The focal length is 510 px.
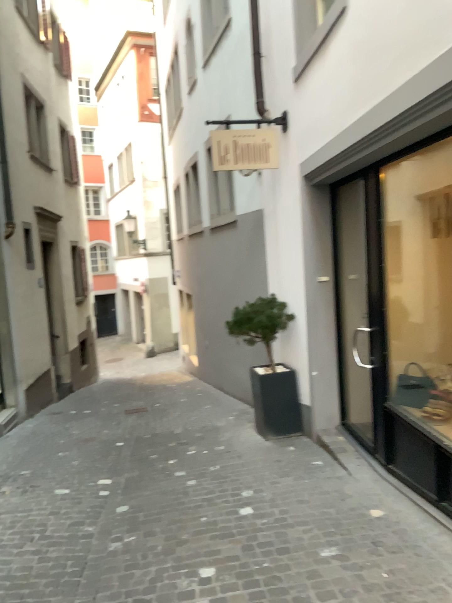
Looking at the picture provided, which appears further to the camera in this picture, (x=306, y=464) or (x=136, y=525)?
(x=306, y=464)

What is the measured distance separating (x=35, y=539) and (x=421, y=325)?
9.76ft

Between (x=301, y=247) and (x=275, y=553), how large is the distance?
2.82 meters

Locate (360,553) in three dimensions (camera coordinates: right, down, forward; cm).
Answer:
(70, 134, 263)

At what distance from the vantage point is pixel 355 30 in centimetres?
356

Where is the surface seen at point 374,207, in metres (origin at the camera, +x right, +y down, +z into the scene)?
(1.10, -0.64, 3.72)

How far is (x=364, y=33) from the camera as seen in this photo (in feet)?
11.0

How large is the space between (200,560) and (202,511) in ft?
2.19

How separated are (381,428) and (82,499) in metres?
2.37

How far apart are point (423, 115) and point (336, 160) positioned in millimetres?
1348

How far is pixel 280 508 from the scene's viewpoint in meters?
3.29

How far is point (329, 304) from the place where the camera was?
15.8ft

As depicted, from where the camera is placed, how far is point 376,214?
367 centimetres

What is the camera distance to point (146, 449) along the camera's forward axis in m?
4.98

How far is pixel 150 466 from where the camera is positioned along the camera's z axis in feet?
14.6

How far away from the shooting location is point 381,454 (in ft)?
13.2

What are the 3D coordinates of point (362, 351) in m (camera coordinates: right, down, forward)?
(1.28, 0.52, 4.69)

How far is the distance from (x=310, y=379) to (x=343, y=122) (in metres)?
2.37

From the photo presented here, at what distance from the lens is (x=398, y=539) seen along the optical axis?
2738 mm
